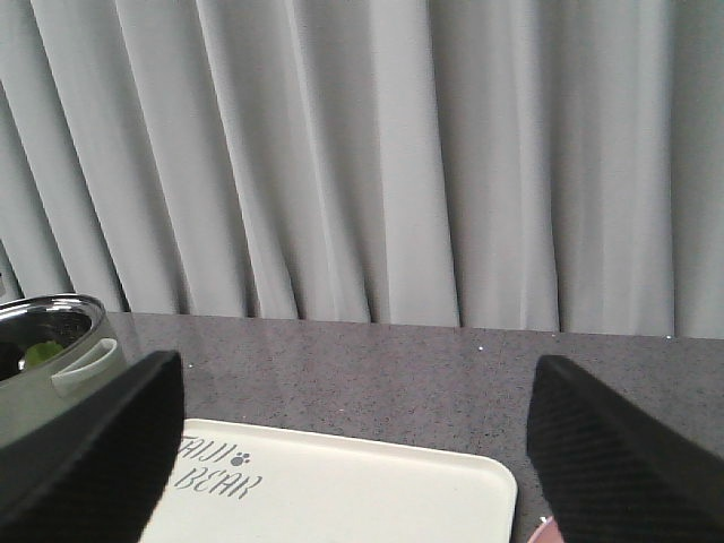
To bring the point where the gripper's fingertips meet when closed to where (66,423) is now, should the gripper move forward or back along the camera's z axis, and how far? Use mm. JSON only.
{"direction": "back", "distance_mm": 36}

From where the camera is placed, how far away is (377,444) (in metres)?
0.55

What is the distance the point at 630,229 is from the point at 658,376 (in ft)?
0.55

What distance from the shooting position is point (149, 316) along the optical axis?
96.4 cm

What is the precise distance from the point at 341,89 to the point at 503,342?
38.4 cm

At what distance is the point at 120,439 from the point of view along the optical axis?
90mm

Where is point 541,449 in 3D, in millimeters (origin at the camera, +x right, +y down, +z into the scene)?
(36, 39, 115)

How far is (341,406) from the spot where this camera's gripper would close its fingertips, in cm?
53.9

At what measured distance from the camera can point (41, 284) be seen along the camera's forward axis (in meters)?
1.05

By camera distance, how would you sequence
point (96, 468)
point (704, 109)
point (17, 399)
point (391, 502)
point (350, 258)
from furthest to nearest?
point (350, 258) > point (704, 109) > point (17, 399) > point (391, 502) > point (96, 468)

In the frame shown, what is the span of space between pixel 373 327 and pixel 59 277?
0.62 m

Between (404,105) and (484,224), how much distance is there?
0.18 metres

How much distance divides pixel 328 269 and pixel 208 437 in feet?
0.98

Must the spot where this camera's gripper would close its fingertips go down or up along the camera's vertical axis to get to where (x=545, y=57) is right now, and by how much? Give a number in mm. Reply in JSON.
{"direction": "up", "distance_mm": 248}

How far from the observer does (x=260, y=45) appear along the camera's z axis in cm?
71.4

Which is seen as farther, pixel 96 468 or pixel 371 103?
pixel 371 103

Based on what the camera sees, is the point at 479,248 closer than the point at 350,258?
Yes

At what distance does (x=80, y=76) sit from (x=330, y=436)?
2.069ft

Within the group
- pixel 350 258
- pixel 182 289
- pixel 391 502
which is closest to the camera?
pixel 391 502

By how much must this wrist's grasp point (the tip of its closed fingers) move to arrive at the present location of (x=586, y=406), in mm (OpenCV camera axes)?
(38, -4, -24)

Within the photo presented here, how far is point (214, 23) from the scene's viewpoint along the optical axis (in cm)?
68.9

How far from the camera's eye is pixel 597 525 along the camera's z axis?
0.09m

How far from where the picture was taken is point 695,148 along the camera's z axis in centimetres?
61.4

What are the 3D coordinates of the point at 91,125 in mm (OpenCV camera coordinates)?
(-408, -197, 846)

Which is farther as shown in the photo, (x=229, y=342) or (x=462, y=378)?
(x=229, y=342)

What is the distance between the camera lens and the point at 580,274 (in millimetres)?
707

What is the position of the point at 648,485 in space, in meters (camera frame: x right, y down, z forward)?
(0.039, 0.032, 0.078)
